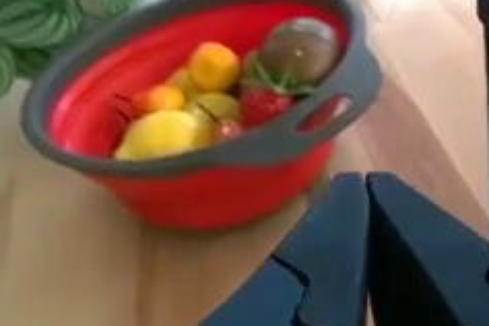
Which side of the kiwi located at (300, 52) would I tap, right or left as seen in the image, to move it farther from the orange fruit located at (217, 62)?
left
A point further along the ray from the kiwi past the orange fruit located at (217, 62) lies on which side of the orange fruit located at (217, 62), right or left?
left
